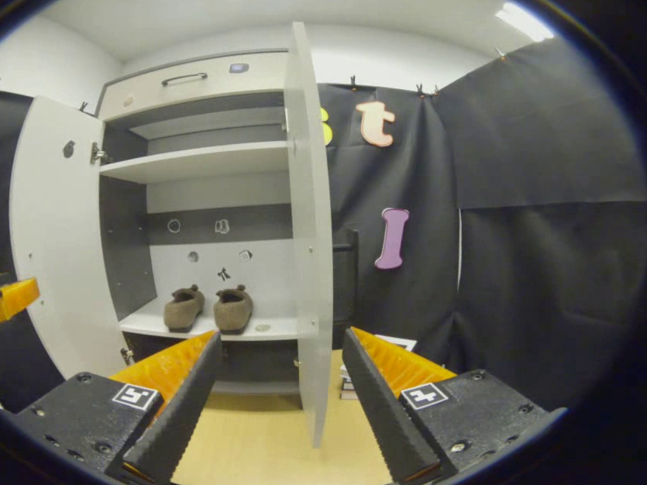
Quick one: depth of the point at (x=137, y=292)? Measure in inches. About 22.3 in
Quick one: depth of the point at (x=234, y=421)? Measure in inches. About 18.6 in
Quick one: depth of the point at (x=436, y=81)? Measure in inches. About 44.7 in
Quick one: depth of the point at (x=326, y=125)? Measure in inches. About 41.1 in
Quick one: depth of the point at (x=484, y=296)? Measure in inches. About 38.4 in
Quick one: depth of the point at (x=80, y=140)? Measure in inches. About 11.2 in
